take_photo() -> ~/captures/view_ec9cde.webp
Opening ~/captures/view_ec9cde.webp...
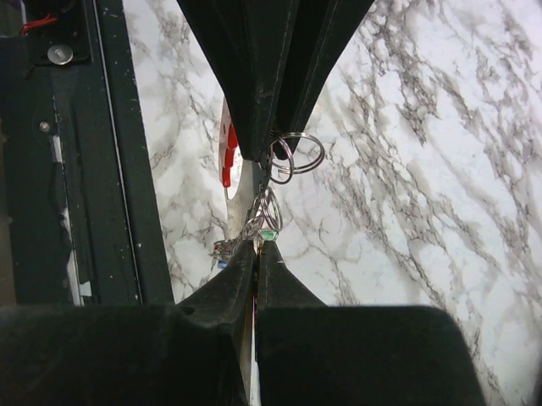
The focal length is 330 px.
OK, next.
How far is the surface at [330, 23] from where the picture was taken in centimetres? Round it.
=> ~10 cm
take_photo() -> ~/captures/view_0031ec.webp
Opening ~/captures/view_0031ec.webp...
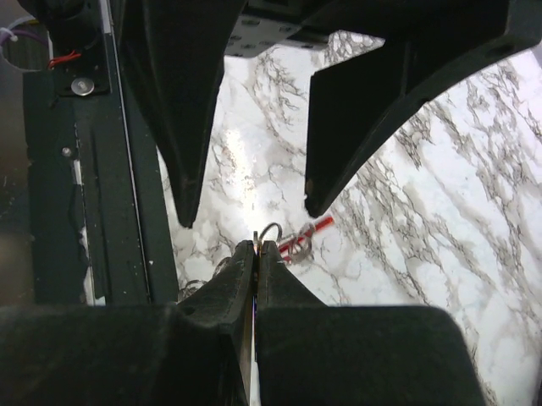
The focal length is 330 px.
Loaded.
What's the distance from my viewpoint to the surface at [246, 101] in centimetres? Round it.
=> ~50 cm
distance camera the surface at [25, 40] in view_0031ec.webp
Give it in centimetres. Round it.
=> ~49 cm
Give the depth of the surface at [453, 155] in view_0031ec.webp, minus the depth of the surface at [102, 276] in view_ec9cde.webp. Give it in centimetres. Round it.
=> 15 cm
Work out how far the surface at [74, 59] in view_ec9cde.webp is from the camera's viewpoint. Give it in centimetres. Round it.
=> ~43 cm
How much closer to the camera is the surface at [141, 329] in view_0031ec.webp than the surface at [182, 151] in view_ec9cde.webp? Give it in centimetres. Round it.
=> 39 cm
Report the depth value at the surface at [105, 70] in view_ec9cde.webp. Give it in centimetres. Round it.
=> ~44 cm
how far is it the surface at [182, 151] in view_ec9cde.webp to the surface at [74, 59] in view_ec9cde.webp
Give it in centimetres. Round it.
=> ~19 cm
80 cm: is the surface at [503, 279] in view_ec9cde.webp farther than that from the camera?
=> nope
